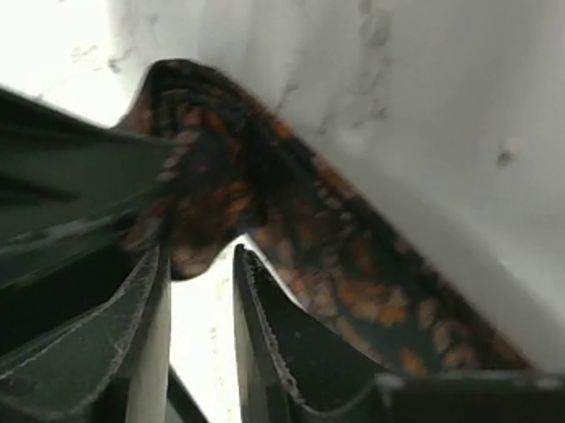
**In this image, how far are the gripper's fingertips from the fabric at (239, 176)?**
2.5 cm

